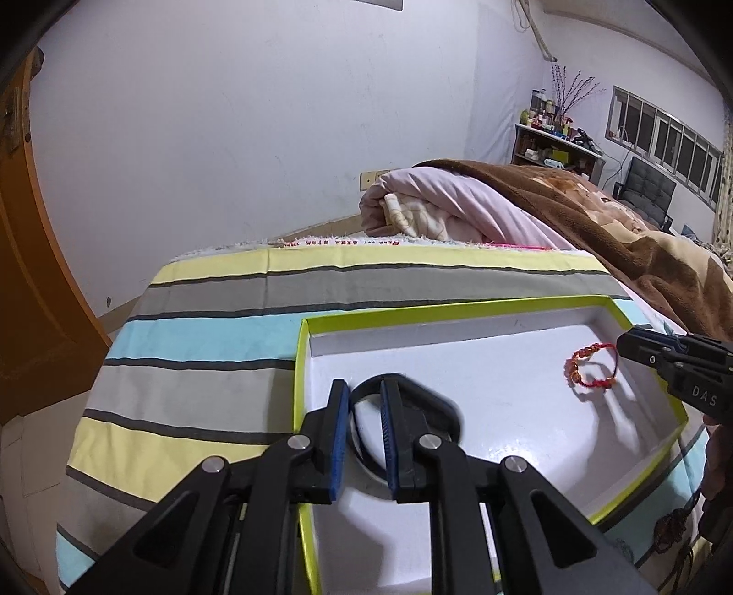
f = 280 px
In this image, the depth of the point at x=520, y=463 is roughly 0.062 m.
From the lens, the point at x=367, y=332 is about 0.177 m away.
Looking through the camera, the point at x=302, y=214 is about 1.163 m away.
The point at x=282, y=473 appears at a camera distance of 0.064 m.
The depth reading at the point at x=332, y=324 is 0.169 m.
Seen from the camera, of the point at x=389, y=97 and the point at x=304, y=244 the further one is the point at x=389, y=97.
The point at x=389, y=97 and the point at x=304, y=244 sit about 1.186 m from each other.
